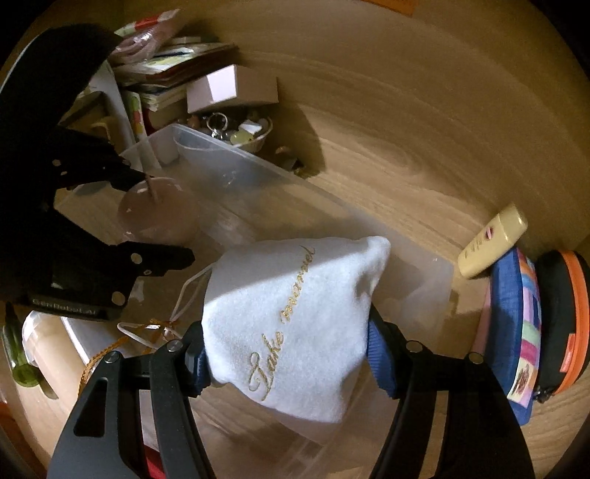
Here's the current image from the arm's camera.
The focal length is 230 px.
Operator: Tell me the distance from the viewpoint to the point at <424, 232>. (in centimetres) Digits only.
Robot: 23.7
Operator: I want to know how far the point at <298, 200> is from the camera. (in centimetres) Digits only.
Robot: 15.0
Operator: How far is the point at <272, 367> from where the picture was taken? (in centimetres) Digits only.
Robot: 7.7
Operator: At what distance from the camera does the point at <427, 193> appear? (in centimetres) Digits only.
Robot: 21.4
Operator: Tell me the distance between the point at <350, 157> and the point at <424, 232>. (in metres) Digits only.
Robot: 0.124
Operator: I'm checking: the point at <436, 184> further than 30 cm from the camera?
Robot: No
